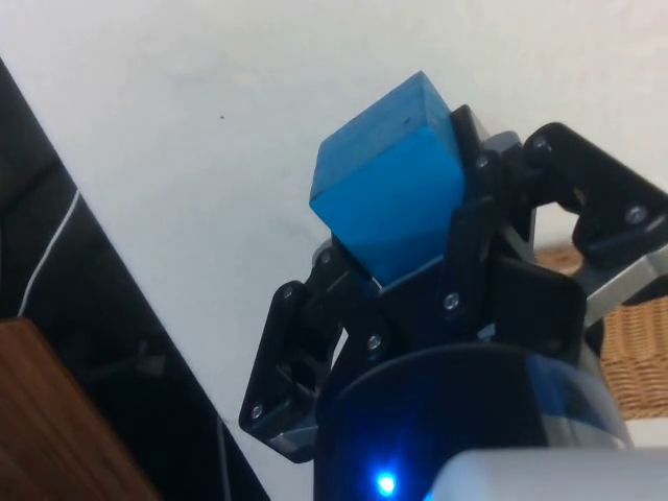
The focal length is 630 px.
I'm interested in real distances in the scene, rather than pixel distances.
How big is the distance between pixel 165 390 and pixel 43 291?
1.572ft

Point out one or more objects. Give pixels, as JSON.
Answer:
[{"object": "cube", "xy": [388, 189]}]

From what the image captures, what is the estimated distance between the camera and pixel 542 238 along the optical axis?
1.832 feet

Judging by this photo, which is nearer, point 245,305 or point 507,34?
point 507,34

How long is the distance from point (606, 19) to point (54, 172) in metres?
1.296

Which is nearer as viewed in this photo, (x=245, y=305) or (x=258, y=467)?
(x=245, y=305)

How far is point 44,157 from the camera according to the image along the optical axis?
1.436 meters

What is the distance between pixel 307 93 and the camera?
0.513m

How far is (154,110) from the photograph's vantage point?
0.543 meters

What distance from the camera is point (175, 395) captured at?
189.6 cm

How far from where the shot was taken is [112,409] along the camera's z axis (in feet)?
5.952

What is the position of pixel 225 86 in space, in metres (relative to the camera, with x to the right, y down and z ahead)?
(-0.090, -0.144, 0.520)

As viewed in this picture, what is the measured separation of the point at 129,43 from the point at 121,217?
17.3cm

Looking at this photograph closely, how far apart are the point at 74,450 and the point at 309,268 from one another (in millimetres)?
524

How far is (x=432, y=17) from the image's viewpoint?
46.5 centimetres

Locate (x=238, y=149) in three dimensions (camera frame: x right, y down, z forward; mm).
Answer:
(-85, -98, 553)

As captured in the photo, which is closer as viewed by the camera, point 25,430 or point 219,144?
point 219,144

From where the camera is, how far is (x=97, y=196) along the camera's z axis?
606mm
